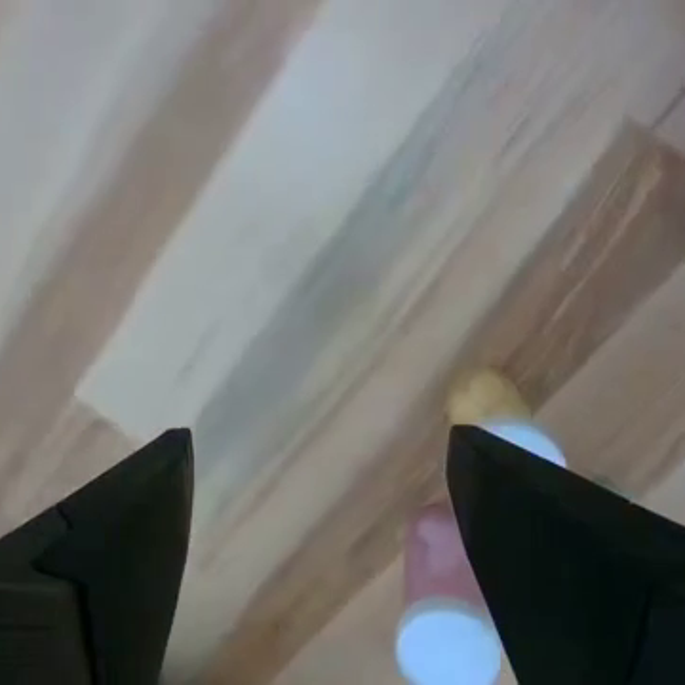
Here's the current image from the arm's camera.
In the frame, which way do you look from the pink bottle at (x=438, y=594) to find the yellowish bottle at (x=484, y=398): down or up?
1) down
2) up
2) up
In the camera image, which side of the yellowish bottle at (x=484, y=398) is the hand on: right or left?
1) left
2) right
1) left
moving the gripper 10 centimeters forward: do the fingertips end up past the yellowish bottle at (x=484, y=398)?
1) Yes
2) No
1) Yes
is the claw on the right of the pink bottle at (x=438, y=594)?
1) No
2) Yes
1) No
